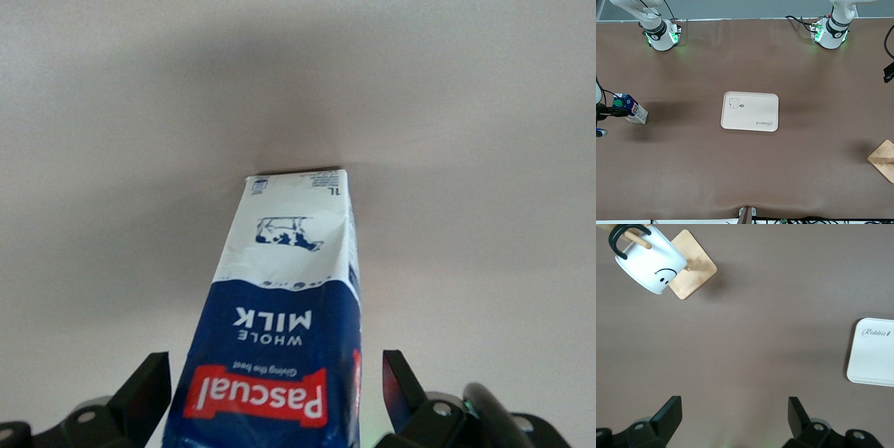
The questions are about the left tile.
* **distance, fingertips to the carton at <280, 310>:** 0.9 in
